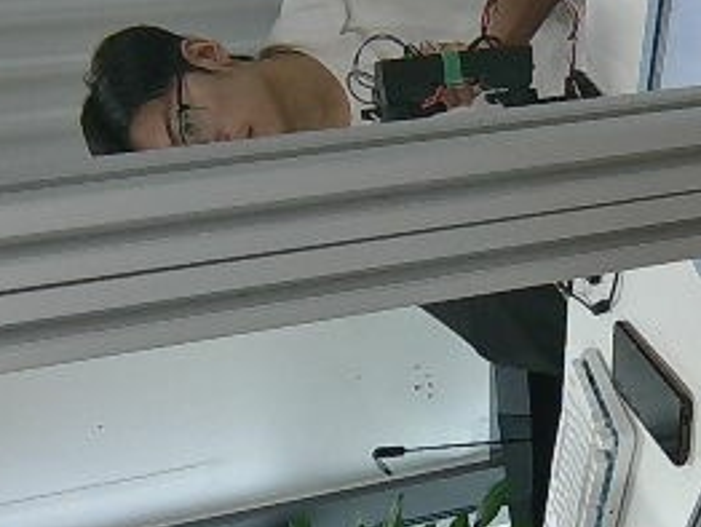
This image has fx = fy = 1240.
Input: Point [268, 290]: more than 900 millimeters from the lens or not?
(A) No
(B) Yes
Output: A
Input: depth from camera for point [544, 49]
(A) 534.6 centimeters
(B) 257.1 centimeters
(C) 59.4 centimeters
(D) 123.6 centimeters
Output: D
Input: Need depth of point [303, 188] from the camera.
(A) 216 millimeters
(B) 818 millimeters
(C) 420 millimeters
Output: C
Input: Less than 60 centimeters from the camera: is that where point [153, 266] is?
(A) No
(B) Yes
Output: B
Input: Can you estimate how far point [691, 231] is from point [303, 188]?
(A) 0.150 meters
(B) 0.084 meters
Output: A
